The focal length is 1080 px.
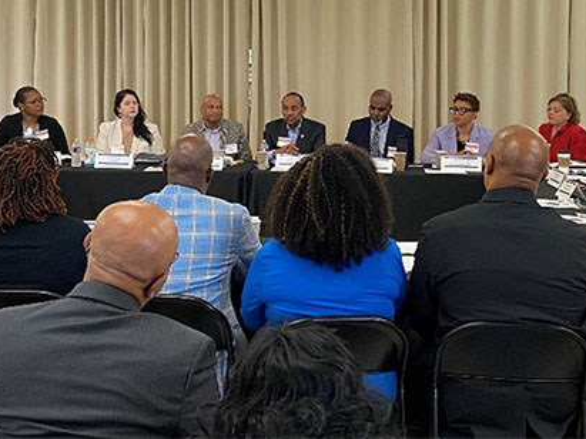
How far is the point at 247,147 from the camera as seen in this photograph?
7.89 m

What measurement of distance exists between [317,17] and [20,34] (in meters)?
2.49

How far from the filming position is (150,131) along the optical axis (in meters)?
7.73

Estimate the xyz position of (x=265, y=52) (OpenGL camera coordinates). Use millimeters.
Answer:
(-226, 1395, -8960)

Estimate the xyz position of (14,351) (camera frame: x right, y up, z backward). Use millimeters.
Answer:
(-507, -241, -1961)

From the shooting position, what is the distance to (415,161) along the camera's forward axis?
8.61 metres

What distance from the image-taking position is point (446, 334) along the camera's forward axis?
277 cm

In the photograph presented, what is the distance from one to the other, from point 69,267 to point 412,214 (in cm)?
363

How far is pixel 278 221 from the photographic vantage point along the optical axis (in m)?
2.88

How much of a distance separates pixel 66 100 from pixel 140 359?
290 inches

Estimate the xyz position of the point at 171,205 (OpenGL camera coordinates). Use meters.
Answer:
(-0.38, 0.04, -3.35)

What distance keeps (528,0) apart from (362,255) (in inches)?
254

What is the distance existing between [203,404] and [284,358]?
613mm

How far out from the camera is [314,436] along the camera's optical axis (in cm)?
128

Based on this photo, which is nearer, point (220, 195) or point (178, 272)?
point (178, 272)

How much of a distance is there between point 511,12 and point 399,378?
6492 millimetres

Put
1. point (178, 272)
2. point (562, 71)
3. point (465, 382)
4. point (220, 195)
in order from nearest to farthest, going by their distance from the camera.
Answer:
1. point (465, 382)
2. point (178, 272)
3. point (220, 195)
4. point (562, 71)

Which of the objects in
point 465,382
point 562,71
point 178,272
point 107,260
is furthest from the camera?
point 562,71

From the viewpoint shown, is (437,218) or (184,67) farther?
(184,67)

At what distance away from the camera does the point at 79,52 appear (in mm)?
8914

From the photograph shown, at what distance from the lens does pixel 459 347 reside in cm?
269

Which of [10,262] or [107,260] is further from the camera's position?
[10,262]

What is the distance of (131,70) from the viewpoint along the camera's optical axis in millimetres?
8916
